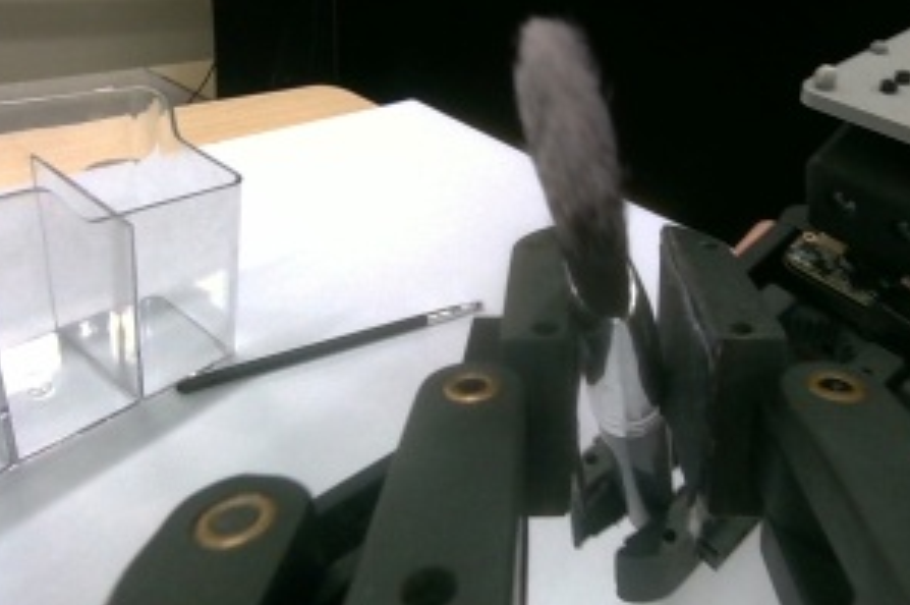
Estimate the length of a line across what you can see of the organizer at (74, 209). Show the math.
True size ≈ 11.8 cm
Edge pixels: (73, 96), (73, 432)
Size in the image = 432 - 96 = 336 px
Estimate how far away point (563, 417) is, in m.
0.075
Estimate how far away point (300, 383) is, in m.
0.279
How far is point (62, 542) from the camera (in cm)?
20.0
